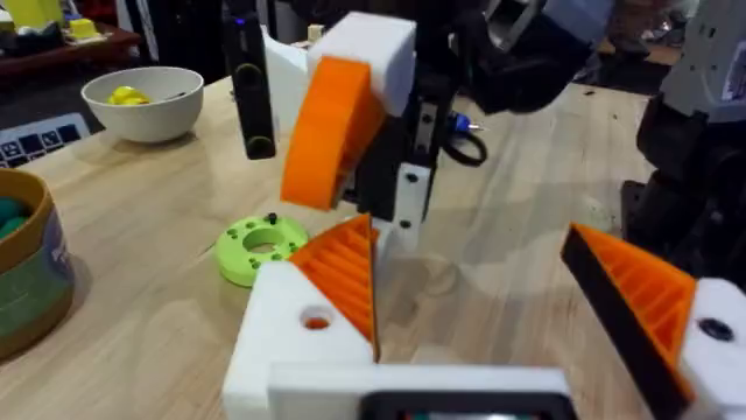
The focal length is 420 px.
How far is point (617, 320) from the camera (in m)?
0.161
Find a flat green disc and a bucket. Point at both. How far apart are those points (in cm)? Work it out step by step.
Flat green disc: pixel (262, 247), depth ≈ 42.5 cm
Bucket: pixel (23, 268), depth ≈ 29.7 cm
Difference across the image ≈ 13.5 cm
Depth difference = 42.5 − 29.7 = 12.8 cm
Straight-line distance = √(difference across the image² + depth difference²) = √(13.5² + 12.8²) = 18.6 cm
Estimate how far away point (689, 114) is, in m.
0.358
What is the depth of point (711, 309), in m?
0.143
